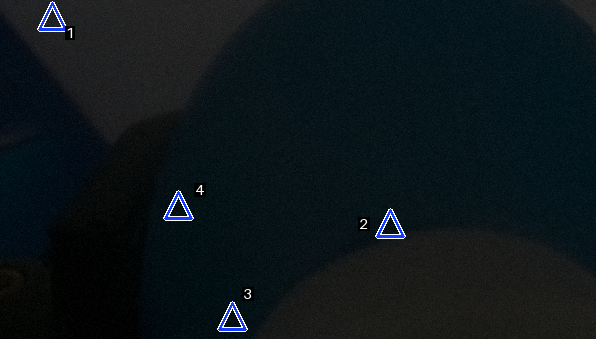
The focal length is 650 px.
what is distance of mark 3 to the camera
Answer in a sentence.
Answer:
It's roughly 7.2 centimeters from the lens.
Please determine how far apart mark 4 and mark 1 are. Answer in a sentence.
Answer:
It comes to 30.8 centimeters.
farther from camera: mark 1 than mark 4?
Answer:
yes
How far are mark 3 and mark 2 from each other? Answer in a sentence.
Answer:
That's roughly 2.0 centimeters.
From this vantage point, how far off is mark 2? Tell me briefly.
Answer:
6.9 centimeters, roughly.
